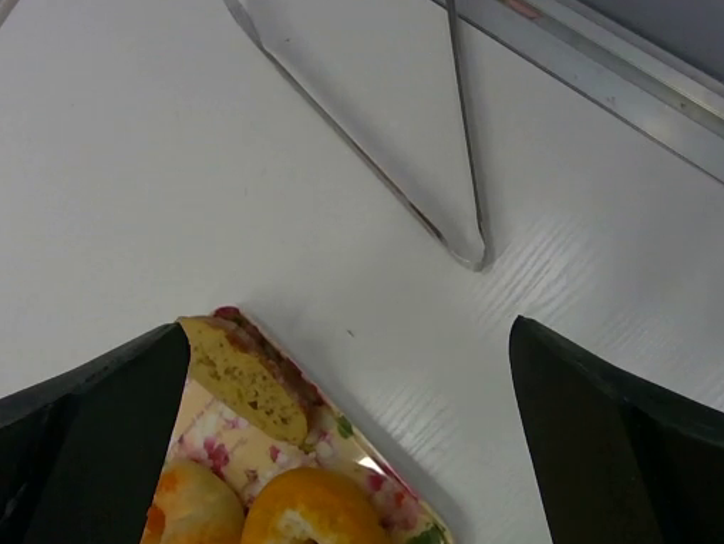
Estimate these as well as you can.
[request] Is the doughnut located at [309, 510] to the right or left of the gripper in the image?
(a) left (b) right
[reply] (a)
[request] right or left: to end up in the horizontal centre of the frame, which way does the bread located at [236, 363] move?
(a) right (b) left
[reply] (a)
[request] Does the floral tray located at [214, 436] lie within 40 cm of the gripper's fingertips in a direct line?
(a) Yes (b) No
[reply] (a)
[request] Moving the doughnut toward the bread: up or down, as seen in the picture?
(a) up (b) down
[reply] (a)
